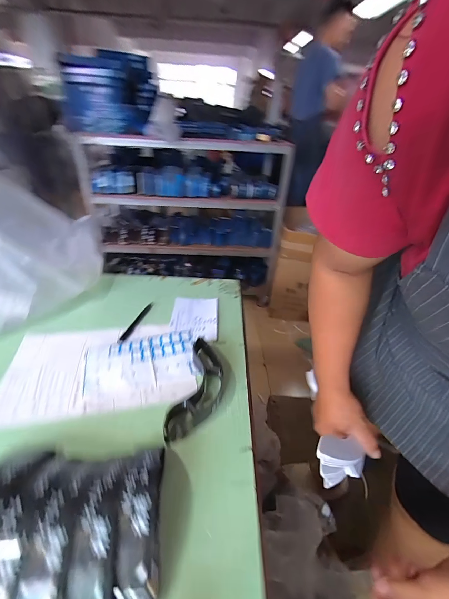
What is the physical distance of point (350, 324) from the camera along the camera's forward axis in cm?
41.0

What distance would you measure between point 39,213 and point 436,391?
2.922 ft

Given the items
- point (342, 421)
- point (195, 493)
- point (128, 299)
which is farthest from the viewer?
point (128, 299)

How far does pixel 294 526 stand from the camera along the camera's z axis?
51.2 cm

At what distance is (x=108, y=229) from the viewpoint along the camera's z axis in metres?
1.70

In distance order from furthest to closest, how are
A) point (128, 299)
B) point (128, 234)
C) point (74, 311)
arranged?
1. point (128, 234)
2. point (128, 299)
3. point (74, 311)

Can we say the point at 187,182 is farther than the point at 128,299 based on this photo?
Yes

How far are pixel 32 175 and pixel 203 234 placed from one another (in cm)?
110.5

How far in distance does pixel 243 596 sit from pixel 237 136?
5.156 ft

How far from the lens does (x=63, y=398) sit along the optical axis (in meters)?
0.43

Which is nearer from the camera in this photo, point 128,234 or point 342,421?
point 342,421

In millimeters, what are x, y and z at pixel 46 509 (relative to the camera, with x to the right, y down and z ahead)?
(-173, 204, 267)

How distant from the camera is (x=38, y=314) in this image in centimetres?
56.2

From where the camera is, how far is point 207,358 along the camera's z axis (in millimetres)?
522

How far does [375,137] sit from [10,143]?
187.0 cm

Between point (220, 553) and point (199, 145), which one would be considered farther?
point (199, 145)

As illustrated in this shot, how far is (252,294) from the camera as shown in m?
1.92

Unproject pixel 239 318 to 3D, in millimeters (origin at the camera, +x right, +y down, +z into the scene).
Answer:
(33, 43, 631)

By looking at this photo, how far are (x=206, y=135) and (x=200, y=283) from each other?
98.2 cm

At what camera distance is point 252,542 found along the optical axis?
0.31 metres

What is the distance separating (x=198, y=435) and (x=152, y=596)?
16.6 cm

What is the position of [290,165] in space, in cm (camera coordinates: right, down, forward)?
(36.1, -73.0, 150.8)

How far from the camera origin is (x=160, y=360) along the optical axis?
1.684 feet
